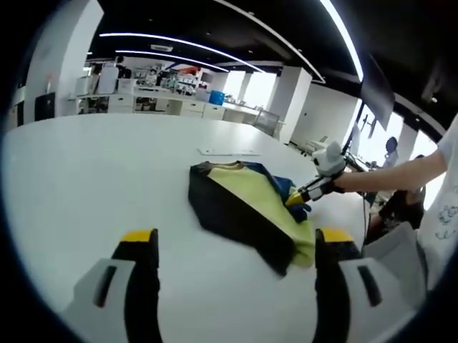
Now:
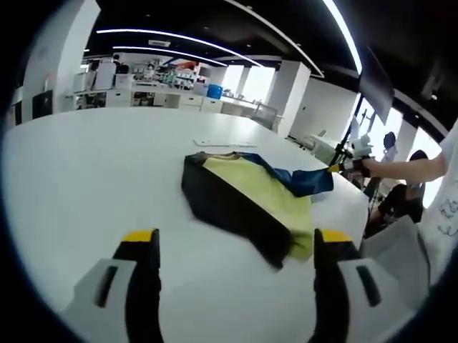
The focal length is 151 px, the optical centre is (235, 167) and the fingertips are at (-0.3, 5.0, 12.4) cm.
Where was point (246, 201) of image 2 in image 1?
[250, 211]
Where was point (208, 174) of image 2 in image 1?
[213, 184]
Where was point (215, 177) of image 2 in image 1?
[220, 187]
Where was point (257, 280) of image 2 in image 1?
[262, 287]
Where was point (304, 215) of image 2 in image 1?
[306, 224]
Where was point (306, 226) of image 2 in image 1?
[308, 235]
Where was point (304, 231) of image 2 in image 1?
[306, 241]
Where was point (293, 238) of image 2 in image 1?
[296, 247]
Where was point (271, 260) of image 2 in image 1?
[275, 268]
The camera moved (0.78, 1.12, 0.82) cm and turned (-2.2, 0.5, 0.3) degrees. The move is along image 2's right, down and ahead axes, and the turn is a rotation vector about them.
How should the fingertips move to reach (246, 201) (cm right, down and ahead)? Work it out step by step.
In image 1: (250, 211)
Lens distortion: small
Corrected for the turn = (250, 211) rotated by (2.2, -0.5, -0.3) degrees = (249, 205)
Disparity in y = 205 - 201 = 4 px, too small to triangulate
Depth ≈ 27.4 cm
Right of the camera ≈ 2.1 cm
Down from the camera ≈ 6.4 cm
From the fingertips = (right, down, depth) - fingertips = (2.1, 6.4, 27.4) - (-0.3, 5.0, 12.4) = (2.4, 1.4, 15.0) cm
Between the fingers? no
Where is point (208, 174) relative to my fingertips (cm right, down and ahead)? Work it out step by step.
In image 1: (213, 184)
Lens distortion: small
Corrected for the turn = (213, 184) rotated by (2.2, -0.5, -0.3) degrees = (212, 178)
Disparity in x = 212 - 208 = 4 px, too small to triangulate
Depth ≈ 33.6 cm
Right of the camera = (x - centre x) × depth / focal length = (208 - 235) × 33.6 / 151 = -6.0 cm
Down from the camera = (y - centre y) × depth / focal length = (174 - 167) × 33.6 / 151 = 1.6 cm
From the fingertips = (right, down, depth) - fingertips = (-6.0, 1.6, 33.6) - (-0.3, 5.0, 12.4) = (-5.7, -3.4, 21.2) cm
Between the fingers? no
